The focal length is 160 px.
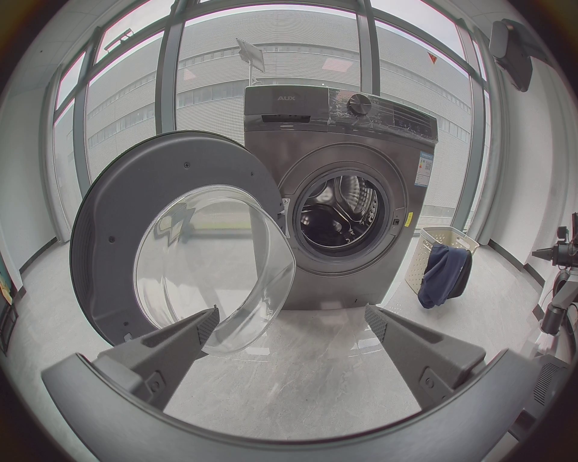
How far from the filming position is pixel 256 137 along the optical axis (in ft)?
1.19

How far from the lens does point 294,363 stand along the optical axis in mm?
473

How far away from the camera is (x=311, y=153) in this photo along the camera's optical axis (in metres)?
0.39

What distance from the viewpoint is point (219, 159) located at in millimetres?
216

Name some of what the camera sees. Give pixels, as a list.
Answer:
- open door (180, 240)

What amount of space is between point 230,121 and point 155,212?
1167mm

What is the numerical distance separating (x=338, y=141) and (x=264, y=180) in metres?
0.23

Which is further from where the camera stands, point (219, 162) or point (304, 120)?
point (304, 120)

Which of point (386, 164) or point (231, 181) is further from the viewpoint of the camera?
point (386, 164)

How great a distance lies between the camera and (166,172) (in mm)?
154

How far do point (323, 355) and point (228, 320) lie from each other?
0.43 metres

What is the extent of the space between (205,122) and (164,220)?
1219 millimetres

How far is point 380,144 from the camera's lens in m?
0.36

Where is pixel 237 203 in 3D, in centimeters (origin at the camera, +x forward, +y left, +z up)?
(26.9, 9.1, 4.9)

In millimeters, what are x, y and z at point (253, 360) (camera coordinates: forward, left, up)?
(476, 131, -491)

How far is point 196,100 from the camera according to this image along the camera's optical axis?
0.87 m

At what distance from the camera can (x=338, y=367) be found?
45.3cm

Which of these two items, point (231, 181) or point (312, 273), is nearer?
point (231, 181)
